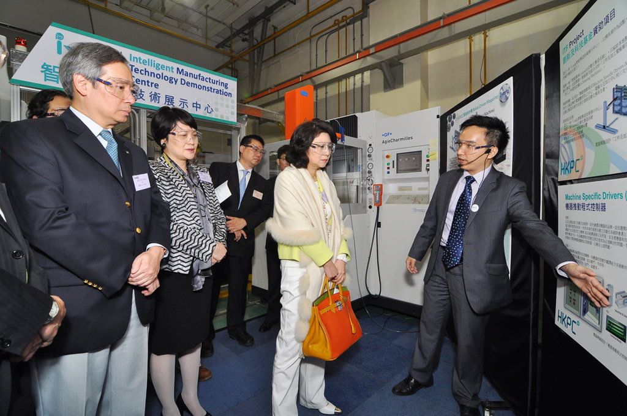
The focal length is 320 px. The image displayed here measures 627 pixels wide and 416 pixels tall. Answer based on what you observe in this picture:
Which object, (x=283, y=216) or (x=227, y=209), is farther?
(x=227, y=209)

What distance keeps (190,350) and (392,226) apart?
231 cm

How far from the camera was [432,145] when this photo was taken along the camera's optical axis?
9.91 ft

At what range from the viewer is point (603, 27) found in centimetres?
119

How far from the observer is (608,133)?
1.17m

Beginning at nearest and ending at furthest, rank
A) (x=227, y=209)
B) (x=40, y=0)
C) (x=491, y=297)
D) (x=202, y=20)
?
(x=491, y=297) → (x=227, y=209) → (x=40, y=0) → (x=202, y=20)

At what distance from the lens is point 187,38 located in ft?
19.5

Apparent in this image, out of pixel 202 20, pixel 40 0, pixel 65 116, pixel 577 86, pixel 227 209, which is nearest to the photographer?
pixel 65 116

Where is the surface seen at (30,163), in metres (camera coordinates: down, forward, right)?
(-0.13, 0.96, -0.83)

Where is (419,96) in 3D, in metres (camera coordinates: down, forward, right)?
(-1.44, 4.21, 1.38)

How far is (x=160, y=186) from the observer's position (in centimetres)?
149

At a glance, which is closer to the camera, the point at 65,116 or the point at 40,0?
the point at 65,116

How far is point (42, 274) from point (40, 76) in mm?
2066

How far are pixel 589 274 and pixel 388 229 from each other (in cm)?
213

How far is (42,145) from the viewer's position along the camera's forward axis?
981 mm

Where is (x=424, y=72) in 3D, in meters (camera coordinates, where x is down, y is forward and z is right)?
(-1.79, 4.30, 1.47)

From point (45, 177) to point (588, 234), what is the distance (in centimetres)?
193

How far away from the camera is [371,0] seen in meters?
4.56

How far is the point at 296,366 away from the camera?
1.59m

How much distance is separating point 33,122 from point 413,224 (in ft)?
9.48

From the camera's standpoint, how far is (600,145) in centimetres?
122

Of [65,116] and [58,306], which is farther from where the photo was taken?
[65,116]

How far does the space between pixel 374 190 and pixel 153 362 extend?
2572 mm
